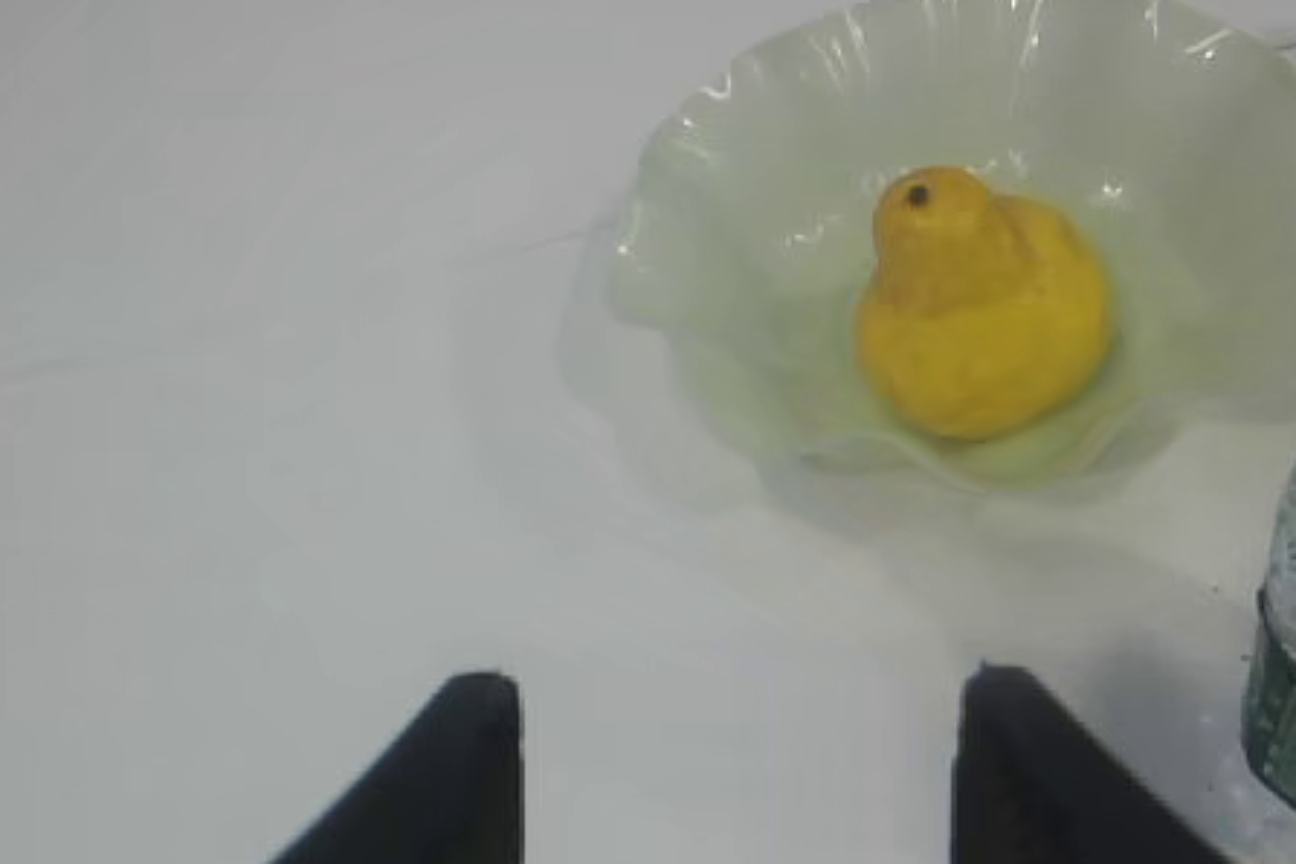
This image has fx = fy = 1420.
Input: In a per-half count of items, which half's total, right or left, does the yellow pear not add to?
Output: left
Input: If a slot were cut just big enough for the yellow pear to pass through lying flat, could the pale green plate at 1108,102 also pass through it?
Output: no
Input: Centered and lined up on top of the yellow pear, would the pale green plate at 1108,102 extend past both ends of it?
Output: yes
